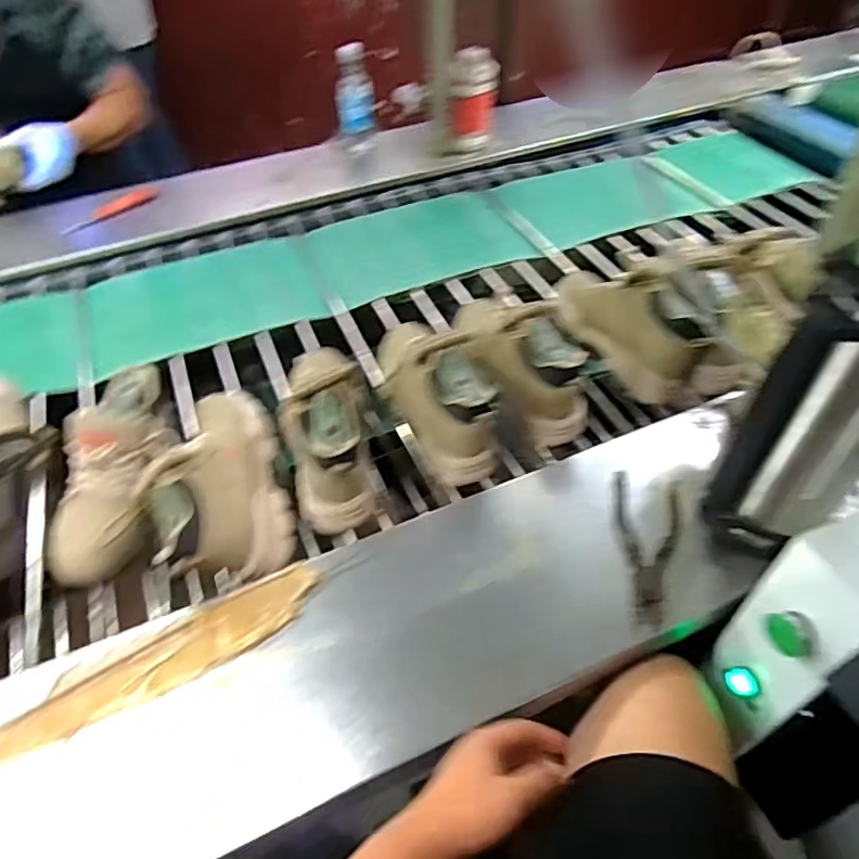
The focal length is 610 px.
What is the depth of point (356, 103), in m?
1.347
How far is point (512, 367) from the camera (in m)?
0.821
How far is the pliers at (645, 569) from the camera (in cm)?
68.8
